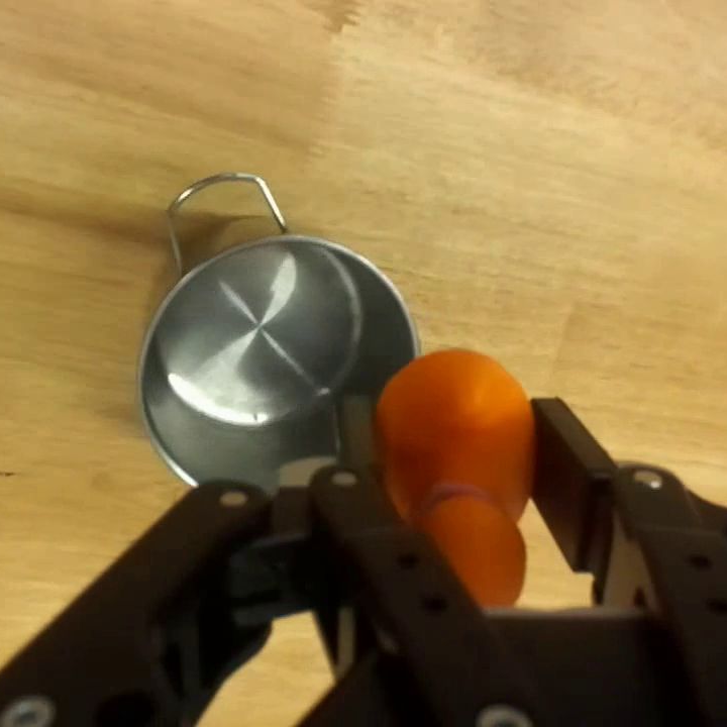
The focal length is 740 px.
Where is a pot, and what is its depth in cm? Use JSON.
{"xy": [262, 347], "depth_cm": 29.0}
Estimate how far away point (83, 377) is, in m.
0.294
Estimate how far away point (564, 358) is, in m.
0.336
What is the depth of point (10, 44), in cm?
25.2
